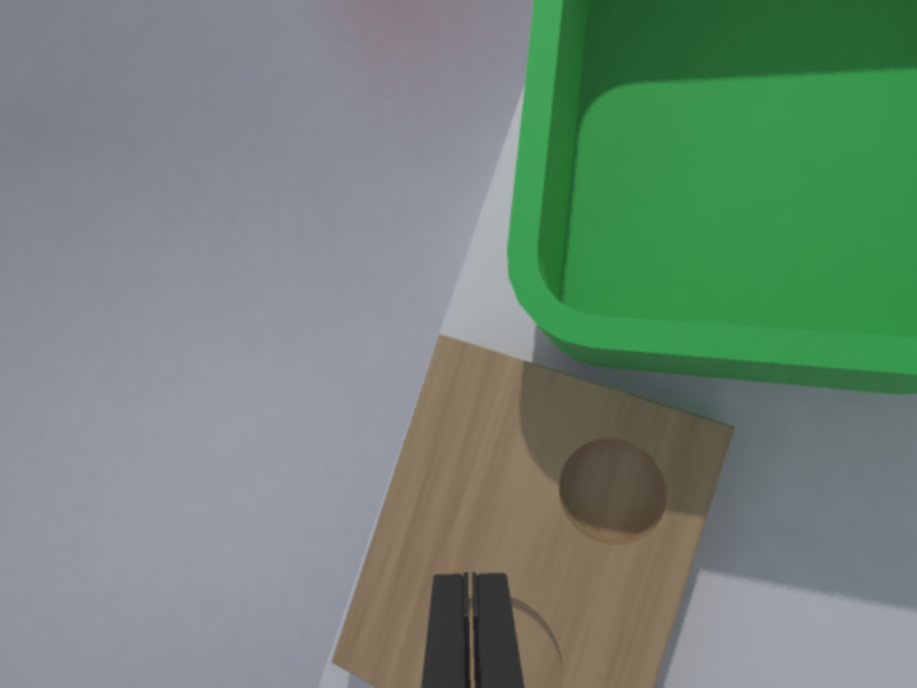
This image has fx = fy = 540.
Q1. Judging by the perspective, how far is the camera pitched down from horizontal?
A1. 73°

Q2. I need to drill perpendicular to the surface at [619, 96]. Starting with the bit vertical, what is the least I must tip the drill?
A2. 0°

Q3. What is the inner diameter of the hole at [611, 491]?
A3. 0.030 meters

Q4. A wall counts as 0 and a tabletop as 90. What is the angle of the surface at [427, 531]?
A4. 90°

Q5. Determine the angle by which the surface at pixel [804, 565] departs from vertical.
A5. 90°

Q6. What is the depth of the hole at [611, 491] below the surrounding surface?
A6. 0.009 meters

